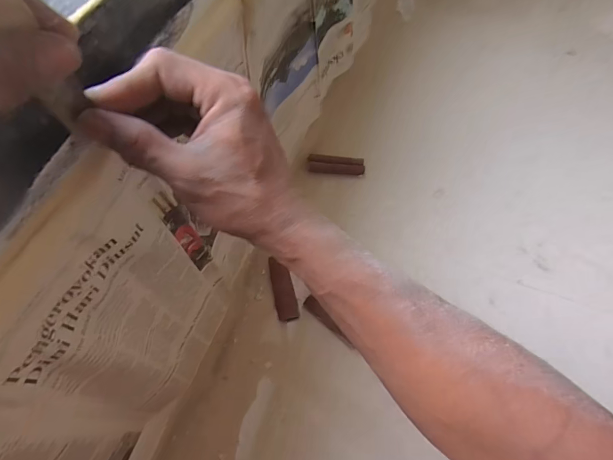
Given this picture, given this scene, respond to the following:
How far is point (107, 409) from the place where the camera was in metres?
0.308

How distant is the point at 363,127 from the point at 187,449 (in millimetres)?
619

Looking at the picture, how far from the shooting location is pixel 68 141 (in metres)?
0.196

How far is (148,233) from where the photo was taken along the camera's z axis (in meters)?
0.284

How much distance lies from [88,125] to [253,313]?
15.98 inches

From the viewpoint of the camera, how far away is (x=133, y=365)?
0.308 m

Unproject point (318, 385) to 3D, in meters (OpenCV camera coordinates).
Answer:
(0.016, 0.209, 0.496)

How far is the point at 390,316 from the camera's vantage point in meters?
0.206

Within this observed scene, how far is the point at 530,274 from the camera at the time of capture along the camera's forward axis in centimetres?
58.7

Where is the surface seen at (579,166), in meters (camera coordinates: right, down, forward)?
(0.523, -0.122, 0.707)

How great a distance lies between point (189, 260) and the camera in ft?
1.184

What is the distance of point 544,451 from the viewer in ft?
0.611

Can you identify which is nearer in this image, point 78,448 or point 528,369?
point 528,369

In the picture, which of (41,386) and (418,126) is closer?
(41,386)

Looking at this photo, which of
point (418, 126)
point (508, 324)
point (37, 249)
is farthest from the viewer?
point (418, 126)

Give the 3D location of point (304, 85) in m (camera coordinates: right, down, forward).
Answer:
(-0.002, -0.209, 0.532)

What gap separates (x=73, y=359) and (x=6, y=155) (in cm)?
14.1

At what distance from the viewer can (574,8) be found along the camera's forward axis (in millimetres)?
956

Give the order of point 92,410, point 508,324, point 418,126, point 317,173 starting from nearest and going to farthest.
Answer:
point 92,410 → point 508,324 → point 317,173 → point 418,126

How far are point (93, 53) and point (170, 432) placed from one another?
0.453 metres

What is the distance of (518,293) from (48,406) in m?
0.595

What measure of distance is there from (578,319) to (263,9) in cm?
59.5

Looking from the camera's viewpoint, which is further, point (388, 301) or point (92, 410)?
point (92, 410)
